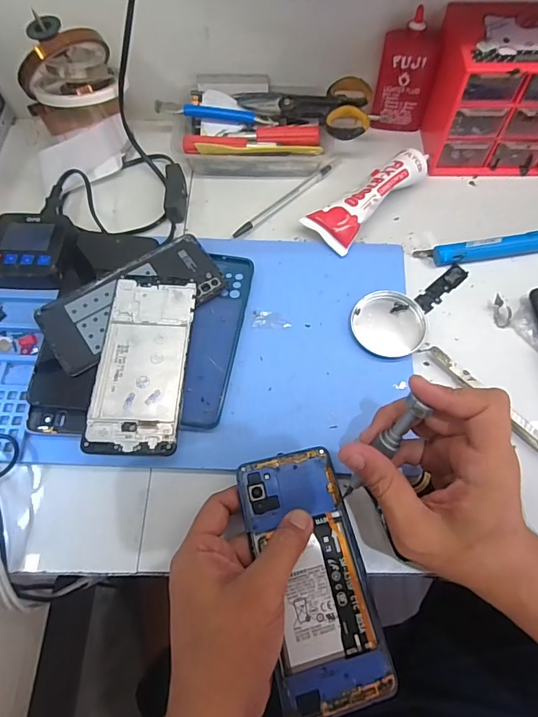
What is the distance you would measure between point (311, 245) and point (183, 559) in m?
0.30

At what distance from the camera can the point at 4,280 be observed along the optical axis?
39.6cm

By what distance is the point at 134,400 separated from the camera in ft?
1.18

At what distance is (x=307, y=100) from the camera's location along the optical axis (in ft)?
1.50

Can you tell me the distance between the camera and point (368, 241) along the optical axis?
0.44 metres

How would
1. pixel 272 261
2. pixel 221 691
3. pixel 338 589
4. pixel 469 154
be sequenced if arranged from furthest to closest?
1. pixel 469 154
2. pixel 272 261
3. pixel 338 589
4. pixel 221 691

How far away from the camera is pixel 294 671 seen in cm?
28.1

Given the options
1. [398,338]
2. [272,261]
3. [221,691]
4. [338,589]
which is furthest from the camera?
[272,261]

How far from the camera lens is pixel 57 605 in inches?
38.80

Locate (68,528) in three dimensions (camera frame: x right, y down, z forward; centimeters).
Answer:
(-14.8, 12.6, 34.6)

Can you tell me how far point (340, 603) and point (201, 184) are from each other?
412mm

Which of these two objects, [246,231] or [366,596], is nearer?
[366,596]

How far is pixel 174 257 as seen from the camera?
16.36 inches

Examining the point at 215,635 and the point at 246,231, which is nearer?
the point at 215,635

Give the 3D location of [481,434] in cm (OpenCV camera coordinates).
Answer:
(11.9, 4.2, 24.5)

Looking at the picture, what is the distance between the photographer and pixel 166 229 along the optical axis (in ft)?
1.45

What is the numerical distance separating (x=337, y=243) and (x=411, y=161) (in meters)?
0.12

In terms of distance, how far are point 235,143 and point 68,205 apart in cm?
18.5

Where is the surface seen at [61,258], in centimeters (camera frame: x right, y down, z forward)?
(-18.5, -9.0, 40.7)

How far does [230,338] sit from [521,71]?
1.123 feet

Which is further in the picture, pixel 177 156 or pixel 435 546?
pixel 177 156

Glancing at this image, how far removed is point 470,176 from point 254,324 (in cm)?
29.4

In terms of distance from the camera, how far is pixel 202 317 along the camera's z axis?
1.315 ft
